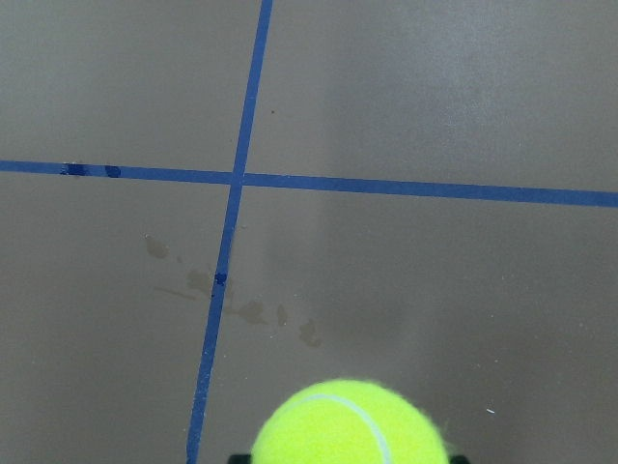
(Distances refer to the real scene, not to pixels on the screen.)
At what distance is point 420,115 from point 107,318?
0.955 feet

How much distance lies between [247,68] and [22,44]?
0.240 metres

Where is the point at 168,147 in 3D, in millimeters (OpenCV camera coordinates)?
(-118, -70, 374)

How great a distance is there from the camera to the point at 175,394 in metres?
0.333

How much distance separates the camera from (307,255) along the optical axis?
13.02 inches

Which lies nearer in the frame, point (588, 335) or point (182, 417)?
point (588, 335)

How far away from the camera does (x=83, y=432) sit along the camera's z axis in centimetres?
34.3

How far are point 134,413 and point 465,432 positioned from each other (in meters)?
0.239

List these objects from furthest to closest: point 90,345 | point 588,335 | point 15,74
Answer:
point 15,74 → point 90,345 → point 588,335

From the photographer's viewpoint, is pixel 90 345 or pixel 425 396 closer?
pixel 425 396

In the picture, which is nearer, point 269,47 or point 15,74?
point 269,47

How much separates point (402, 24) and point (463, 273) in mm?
198

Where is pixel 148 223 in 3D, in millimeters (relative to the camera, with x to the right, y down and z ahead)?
(-132, -5, 364)

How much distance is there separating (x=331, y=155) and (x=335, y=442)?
8.96 inches

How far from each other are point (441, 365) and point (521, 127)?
0.575ft

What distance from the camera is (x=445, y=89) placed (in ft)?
1.087

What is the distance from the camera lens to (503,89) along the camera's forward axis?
322mm

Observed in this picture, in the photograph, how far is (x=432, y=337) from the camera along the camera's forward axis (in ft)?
0.988

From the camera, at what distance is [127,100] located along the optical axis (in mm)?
392

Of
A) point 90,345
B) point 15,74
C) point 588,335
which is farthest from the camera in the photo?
point 15,74

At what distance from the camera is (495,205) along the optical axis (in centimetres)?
30.8

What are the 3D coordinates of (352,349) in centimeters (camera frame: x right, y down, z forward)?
(3.1, 8.3, 31.1)

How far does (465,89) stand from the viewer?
1.076 ft
